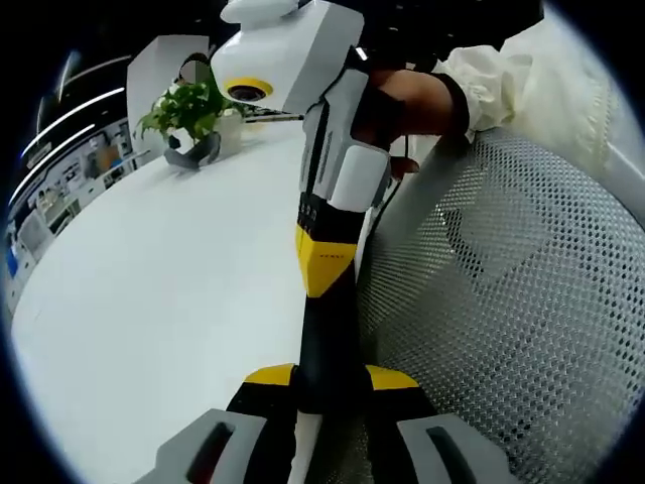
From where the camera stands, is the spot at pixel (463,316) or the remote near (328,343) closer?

That's the spot at pixel (463,316).

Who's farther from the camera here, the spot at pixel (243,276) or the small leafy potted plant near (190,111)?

the small leafy potted plant near (190,111)

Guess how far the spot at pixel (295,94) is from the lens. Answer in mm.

Approximately 95 mm.

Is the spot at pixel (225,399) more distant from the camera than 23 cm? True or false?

False.

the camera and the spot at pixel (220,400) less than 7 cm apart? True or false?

False.

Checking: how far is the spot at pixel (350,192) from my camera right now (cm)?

About 9.2 cm from the camera.

